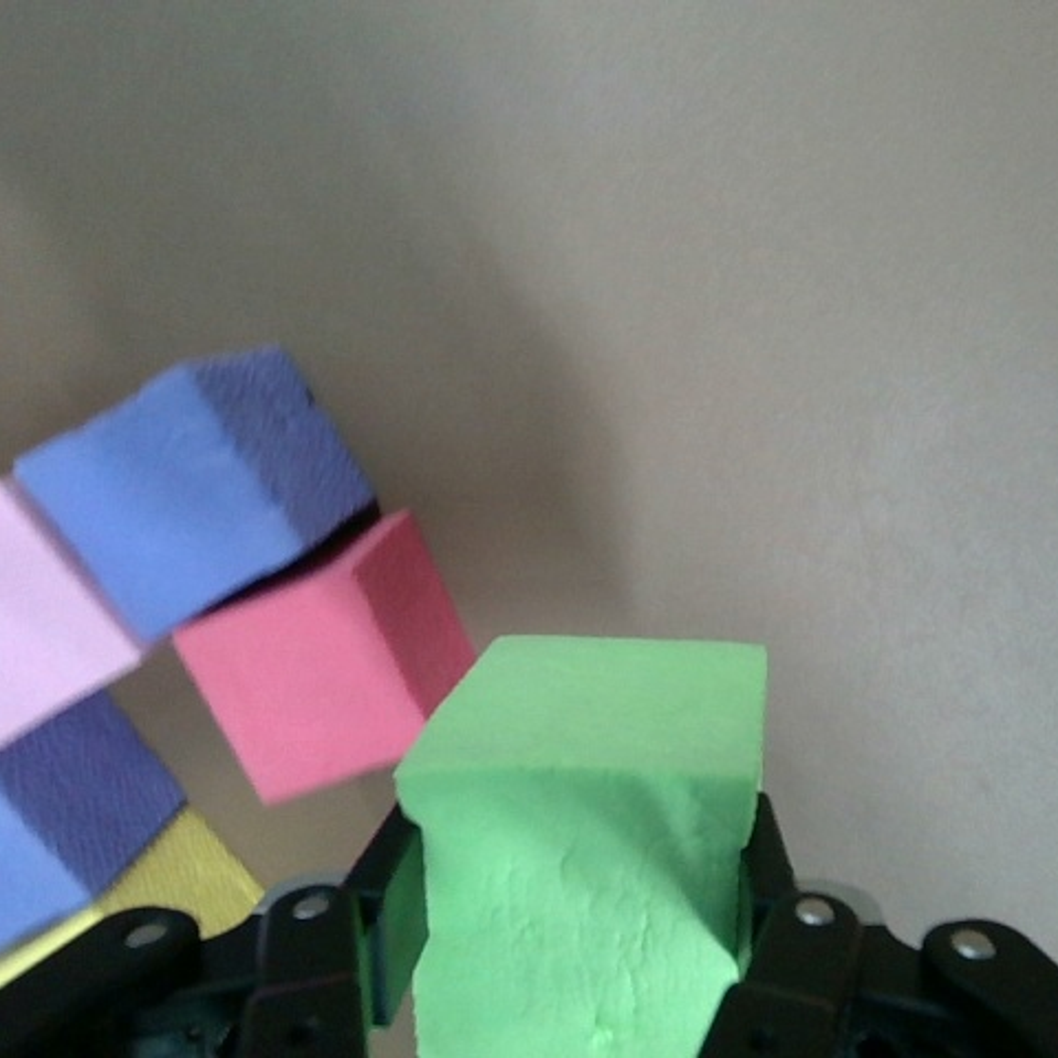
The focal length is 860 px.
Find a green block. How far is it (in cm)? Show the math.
Position in the image: (580, 783)
Edge pixels: (424, 847), (741, 847)
Apparent size = 741 - 424 = 317 px
Actual size ≈ 5.1 cm
Distance from the camera = focal length × actual size / apparent size = 860 × 5.1 / 317 = 13.8 cm
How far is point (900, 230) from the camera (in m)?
0.260
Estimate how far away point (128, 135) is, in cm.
25.9
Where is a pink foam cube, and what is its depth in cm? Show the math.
Position in the image: (320, 671)
Edge pixels: (222, 730), (454, 606)
Apparent size = √((454 - 222)² + (730 - 606)²) = 263 px
Actual size ≈ 8.0 cm
Distance from the camera = focal length × actual size / apparent size = 860 × 8.0 / 263 = 26.2 cm
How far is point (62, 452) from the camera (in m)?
0.228
